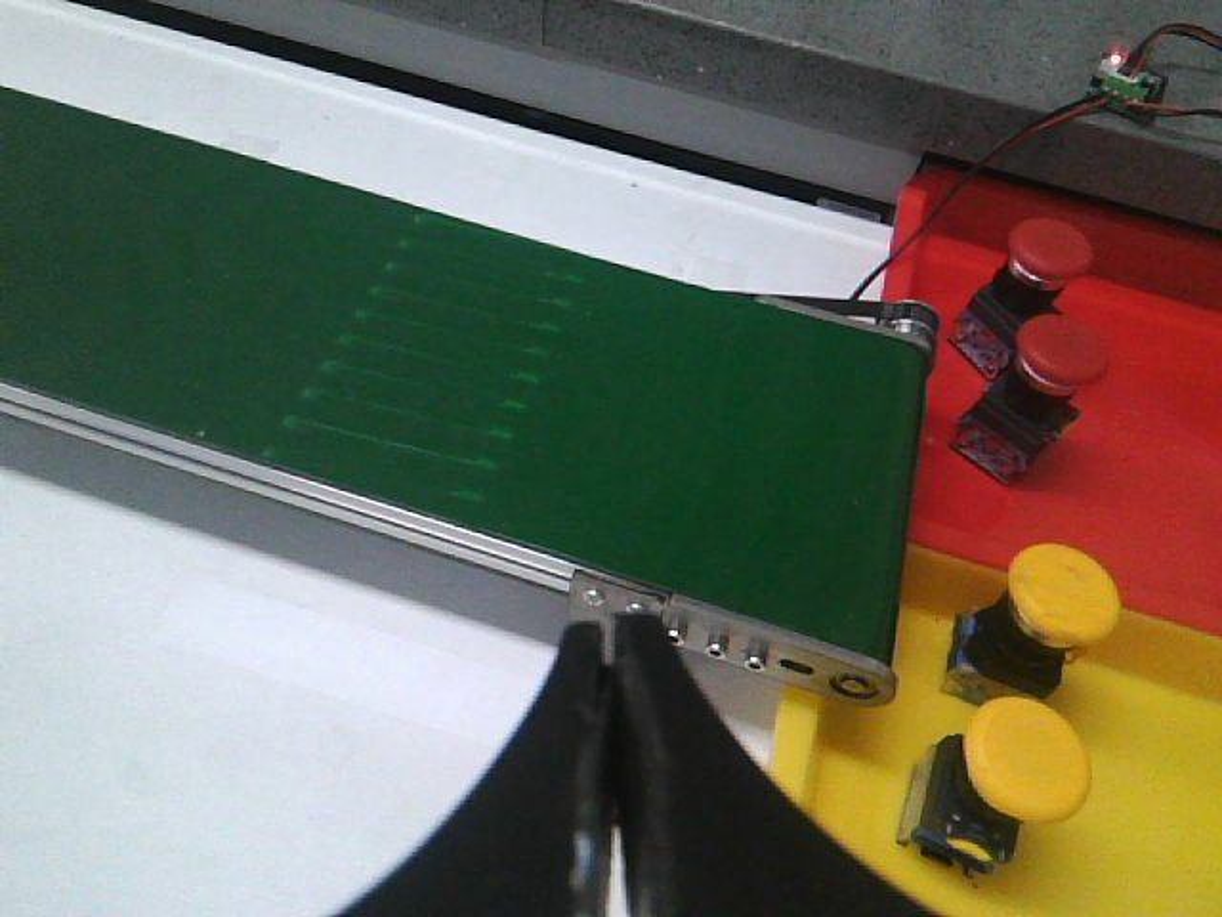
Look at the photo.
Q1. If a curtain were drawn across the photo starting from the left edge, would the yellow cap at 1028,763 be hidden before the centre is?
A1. No.

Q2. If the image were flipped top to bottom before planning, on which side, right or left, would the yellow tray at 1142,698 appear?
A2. Right.

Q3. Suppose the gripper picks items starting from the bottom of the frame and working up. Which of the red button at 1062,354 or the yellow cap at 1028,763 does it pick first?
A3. The yellow cap.

